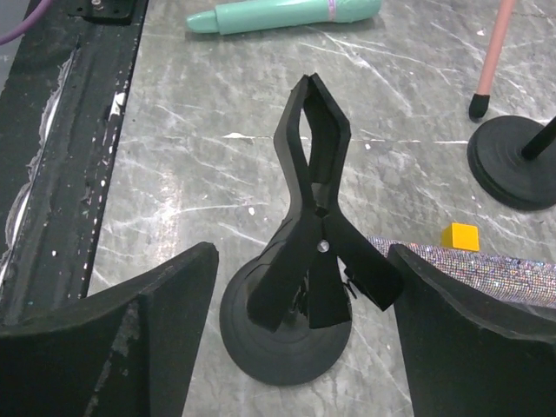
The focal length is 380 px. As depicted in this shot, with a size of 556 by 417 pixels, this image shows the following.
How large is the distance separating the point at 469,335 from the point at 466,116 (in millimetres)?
415

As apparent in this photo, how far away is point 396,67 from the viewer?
0.448 meters

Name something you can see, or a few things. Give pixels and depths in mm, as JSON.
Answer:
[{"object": "plain stand", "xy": [521, 166], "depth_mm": 371}, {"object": "clip stand", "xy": [307, 261], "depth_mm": 116}]

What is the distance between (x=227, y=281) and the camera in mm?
334

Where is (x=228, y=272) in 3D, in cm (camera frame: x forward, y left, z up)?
(33.7, 4.2, -5.6)

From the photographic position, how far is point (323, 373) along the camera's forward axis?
30.2cm

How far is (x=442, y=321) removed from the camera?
8.5 centimetres

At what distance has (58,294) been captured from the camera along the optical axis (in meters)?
0.326

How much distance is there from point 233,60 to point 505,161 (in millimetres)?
322

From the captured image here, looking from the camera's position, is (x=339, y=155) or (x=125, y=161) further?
(x=125, y=161)

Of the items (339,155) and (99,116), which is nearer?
(339,155)

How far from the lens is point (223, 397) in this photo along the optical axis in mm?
295

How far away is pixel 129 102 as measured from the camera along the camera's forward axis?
0.413 metres

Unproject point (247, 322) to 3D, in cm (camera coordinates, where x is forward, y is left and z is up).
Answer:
(30.9, 2.4, -9.2)

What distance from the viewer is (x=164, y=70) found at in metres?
0.434

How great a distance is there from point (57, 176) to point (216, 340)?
21.5 centimetres

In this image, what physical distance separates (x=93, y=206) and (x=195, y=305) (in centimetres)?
27.0

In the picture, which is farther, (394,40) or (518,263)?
(394,40)
